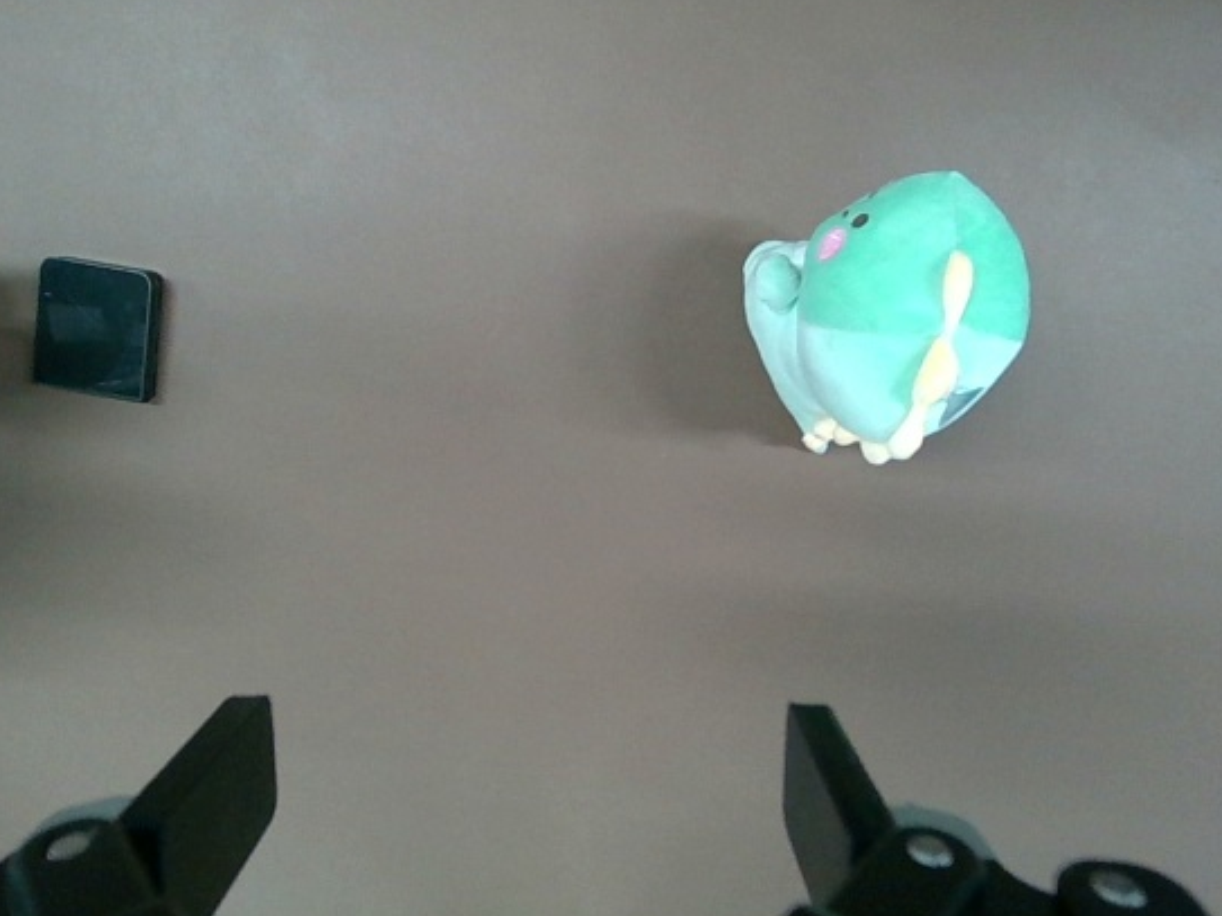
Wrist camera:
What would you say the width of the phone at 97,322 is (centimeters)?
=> Just about 7.9cm.
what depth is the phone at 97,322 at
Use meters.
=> It's roughly 0.548m from the lens.
